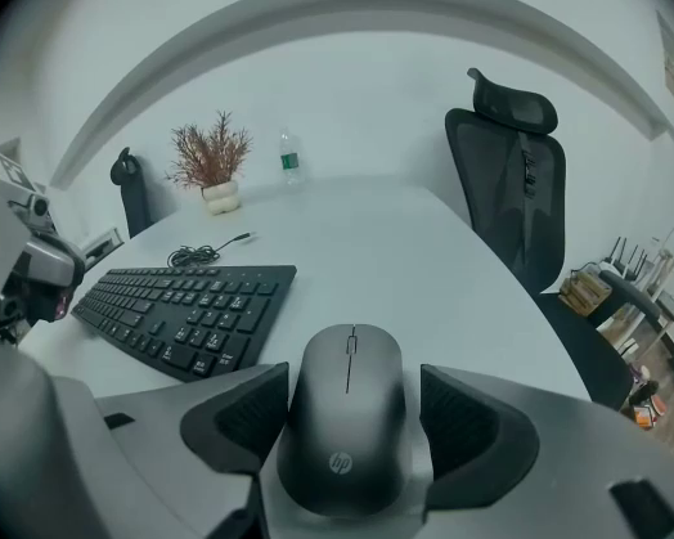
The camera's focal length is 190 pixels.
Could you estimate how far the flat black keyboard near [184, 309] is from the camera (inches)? 6.3 in
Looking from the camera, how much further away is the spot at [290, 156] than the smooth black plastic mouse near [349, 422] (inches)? 24.7 in
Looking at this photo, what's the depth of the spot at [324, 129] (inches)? 25.9 in
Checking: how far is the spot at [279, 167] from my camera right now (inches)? 30.0 in
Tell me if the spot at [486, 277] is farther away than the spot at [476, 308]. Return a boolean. true
